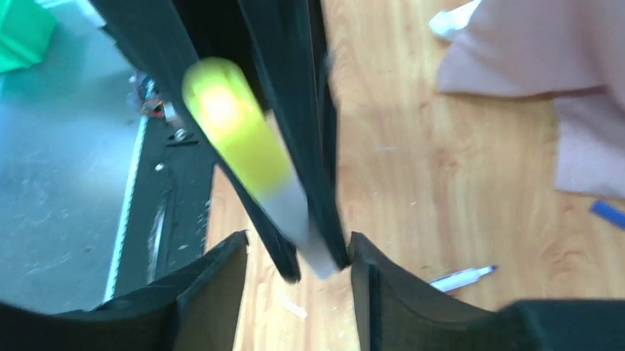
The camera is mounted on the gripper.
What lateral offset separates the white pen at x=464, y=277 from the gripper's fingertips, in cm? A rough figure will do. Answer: 14 centimetres to the right
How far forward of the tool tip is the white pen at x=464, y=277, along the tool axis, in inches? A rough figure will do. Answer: 3 inches
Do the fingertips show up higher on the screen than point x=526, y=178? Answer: no
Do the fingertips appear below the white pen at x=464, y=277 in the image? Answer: no
